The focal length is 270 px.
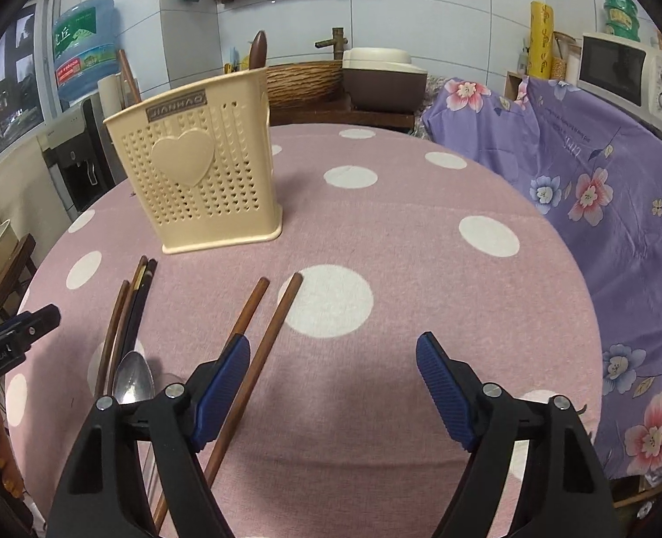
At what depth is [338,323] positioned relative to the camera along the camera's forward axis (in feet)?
0.604

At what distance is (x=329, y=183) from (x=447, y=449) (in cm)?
30.5

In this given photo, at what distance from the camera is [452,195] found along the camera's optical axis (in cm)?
30.4

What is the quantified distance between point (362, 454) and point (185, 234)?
0.783ft

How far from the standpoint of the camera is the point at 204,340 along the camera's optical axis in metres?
0.176

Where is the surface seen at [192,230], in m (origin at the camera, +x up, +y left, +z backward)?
(0.037, 0.134, -0.234)

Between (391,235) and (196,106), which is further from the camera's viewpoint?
(391,235)

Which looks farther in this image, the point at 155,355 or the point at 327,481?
the point at 155,355

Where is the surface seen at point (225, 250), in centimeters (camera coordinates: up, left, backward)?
(1.7, 10.1, -24.5)

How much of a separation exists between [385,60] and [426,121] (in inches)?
7.97

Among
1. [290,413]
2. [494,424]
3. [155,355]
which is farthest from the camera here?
[155,355]

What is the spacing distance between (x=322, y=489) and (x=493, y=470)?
0.106 m

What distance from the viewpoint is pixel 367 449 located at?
12.3cm

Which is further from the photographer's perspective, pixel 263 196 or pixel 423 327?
pixel 263 196

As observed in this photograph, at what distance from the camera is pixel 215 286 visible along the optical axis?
8.34 inches

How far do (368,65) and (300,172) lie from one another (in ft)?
1.396

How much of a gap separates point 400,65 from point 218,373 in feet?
2.347

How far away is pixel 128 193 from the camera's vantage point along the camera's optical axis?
1.238 ft

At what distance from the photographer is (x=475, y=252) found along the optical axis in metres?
0.229

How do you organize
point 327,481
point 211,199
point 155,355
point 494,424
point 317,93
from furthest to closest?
point 317,93
point 211,199
point 155,355
point 327,481
point 494,424

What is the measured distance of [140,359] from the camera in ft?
0.464

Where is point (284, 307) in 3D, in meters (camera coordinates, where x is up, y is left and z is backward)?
(-0.028, 0.033, -0.191)

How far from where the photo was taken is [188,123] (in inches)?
6.24
